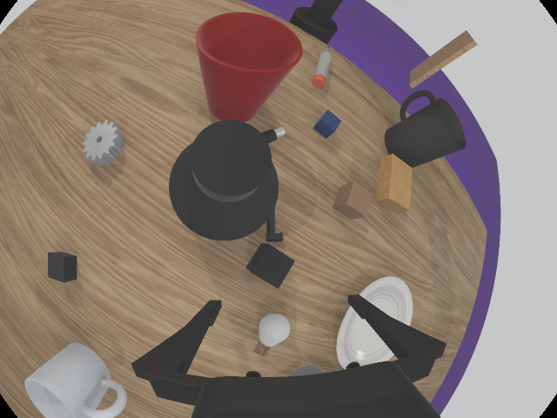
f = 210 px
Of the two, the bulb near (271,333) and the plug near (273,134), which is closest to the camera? The bulb.
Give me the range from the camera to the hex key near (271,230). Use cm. Approximately 20.0 centimeters.
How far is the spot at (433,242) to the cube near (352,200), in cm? Approximately 22.7 centimeters.
